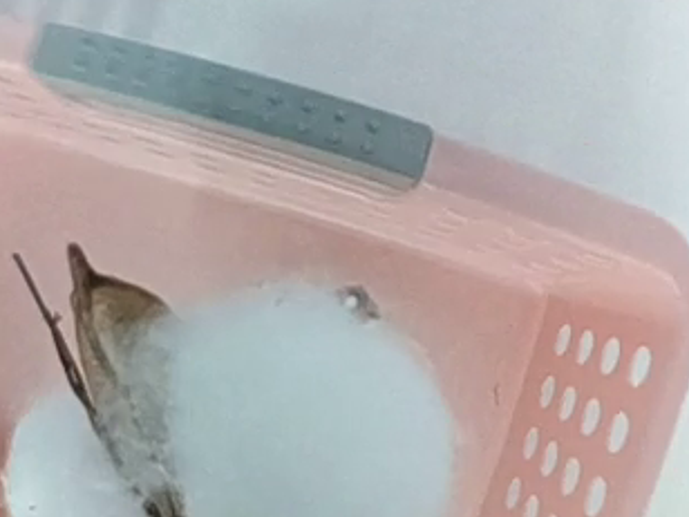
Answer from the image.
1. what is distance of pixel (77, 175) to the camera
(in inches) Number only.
9
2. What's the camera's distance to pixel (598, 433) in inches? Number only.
7
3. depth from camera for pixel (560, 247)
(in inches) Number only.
6
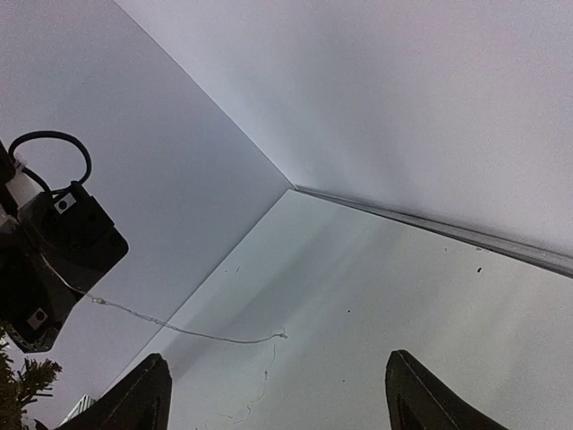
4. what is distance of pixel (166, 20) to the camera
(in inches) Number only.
16
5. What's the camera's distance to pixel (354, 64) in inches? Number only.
9
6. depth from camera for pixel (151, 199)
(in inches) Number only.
23
